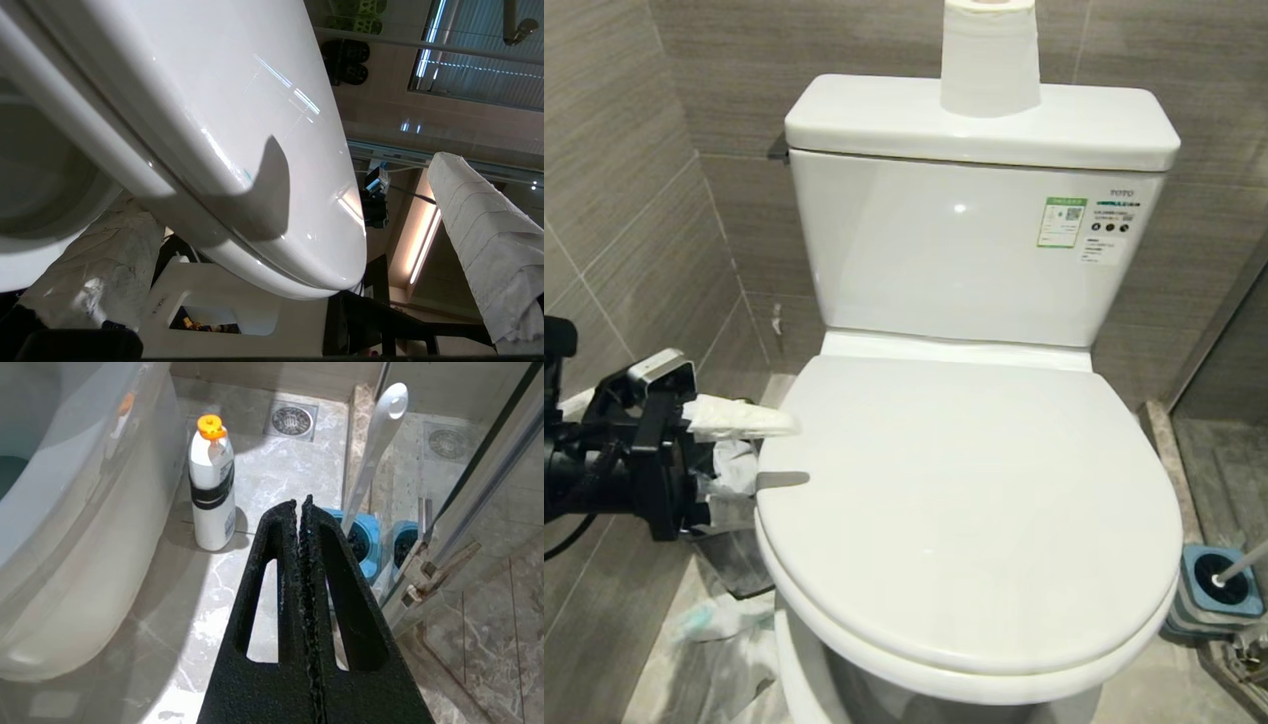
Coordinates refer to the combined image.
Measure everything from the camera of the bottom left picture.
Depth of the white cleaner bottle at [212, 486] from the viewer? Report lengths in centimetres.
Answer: Estimated at 63.5 cm.
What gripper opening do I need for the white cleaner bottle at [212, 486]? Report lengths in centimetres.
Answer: It measures about 5.9 cm.
